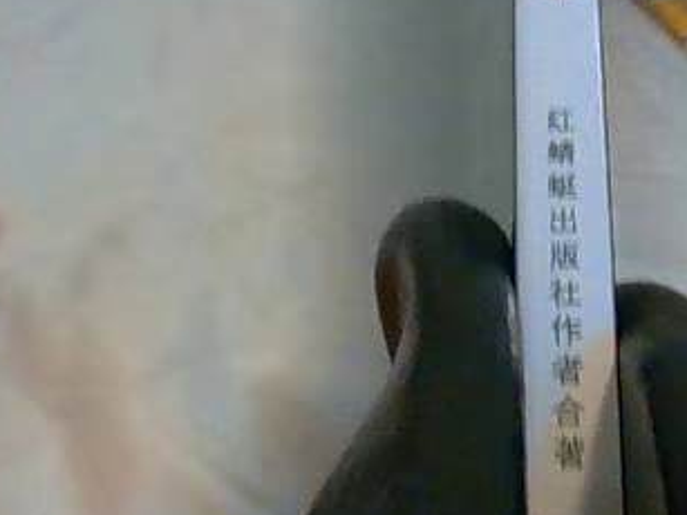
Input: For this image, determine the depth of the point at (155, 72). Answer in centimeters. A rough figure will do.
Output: ~65 cm
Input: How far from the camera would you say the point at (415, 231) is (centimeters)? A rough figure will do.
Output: ~9 cm
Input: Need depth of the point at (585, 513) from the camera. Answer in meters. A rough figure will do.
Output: ~0.08 m
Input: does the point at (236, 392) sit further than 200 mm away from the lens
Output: yes
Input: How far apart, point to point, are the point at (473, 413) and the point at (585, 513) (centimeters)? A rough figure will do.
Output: ~2 cm
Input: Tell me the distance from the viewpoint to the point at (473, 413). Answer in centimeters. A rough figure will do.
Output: ~7 cm
